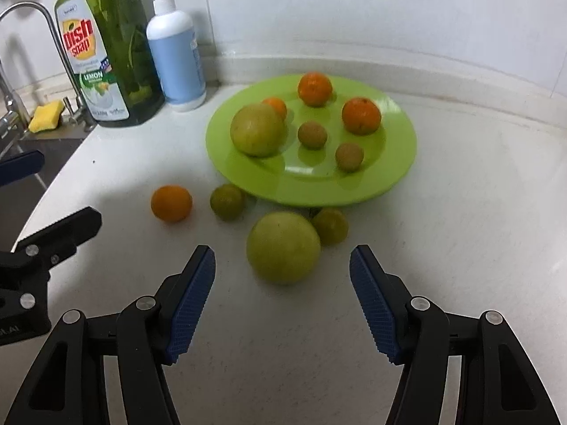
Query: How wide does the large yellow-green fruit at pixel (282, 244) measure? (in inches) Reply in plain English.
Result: That'd be about 1.9 inches.
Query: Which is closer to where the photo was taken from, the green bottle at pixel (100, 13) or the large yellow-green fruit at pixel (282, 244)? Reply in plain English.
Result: The large yellow-green fruit is nearer the lens.
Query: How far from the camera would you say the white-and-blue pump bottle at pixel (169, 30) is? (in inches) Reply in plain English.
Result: I'd estimate 10.3 inches.
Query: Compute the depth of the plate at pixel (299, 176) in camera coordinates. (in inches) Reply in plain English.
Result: Depth: 9.6 inches.
